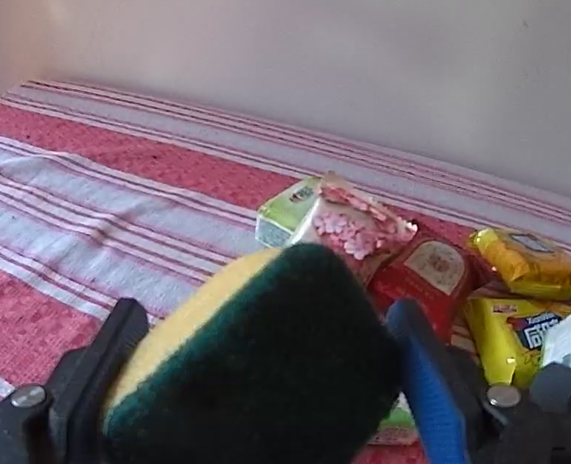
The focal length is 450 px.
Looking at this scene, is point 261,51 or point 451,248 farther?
point 261,51

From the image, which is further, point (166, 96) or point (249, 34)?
point (166, 96)

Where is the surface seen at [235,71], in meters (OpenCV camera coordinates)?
(-0.045, -0.145, 0.391)

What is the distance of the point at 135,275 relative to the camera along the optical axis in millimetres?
227

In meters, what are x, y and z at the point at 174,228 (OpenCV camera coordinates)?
(-0.065, -0.001, 0.262)

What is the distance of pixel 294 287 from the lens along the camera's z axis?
94 millimetres

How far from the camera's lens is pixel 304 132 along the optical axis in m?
0.385

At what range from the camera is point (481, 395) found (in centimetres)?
7.9

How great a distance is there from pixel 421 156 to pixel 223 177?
0.575 feet

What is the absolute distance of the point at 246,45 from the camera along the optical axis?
1.228ft

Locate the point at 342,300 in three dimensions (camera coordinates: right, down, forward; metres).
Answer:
(0.013, 0.015, 0.099)

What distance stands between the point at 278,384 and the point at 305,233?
0.410 ft

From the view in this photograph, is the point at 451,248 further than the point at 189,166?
No

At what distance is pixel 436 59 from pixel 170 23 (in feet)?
0.796

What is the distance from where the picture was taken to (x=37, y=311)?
0.640 feet

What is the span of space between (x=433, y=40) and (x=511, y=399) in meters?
0.325

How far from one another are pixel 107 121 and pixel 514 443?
1.227 feet

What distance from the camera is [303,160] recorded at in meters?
0.345

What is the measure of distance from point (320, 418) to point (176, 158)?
0.871 ft

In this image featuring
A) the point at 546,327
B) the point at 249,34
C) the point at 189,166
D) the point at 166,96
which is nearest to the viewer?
the point at 546,327

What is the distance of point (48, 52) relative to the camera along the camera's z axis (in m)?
0.429

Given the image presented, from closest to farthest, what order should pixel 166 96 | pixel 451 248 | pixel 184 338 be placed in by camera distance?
pixel 184 338 → pixel 451 248 → pixel 166 96

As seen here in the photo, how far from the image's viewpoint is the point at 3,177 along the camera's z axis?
27.5 centimetres
